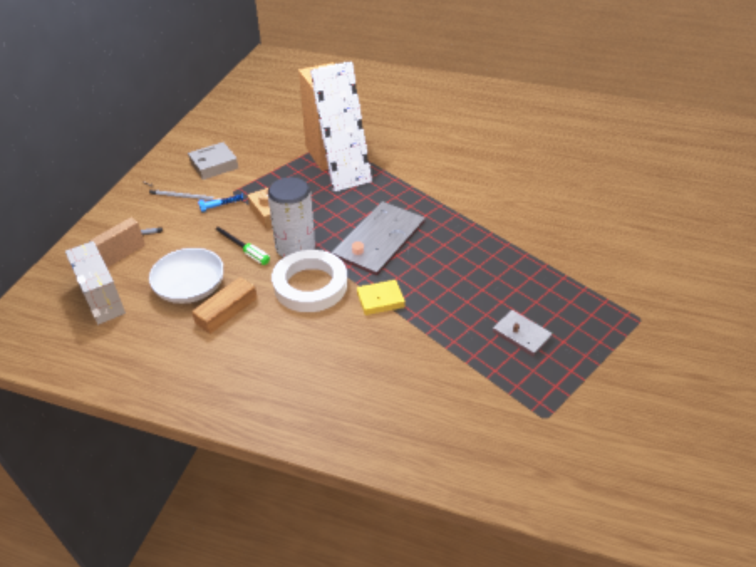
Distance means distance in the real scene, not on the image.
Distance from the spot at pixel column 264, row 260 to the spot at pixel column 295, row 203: 0.119 meters
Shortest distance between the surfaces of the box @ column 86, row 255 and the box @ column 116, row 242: 0.009 meters
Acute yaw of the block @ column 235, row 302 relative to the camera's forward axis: 39°
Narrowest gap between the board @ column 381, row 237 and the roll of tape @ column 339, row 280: 0.016 meters
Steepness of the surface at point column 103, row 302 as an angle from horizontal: 90°
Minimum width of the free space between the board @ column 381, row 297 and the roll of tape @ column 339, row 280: 0.018 meters
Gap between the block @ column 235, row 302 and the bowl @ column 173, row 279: 0.015 meters
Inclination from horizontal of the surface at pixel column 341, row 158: 68°
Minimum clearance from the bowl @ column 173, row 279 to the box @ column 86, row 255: 0.048 meters
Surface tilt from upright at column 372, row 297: 89°
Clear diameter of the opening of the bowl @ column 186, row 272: 0.107 meters
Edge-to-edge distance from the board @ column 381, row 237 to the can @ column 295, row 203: 0.031 meters
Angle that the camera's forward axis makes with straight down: 45°
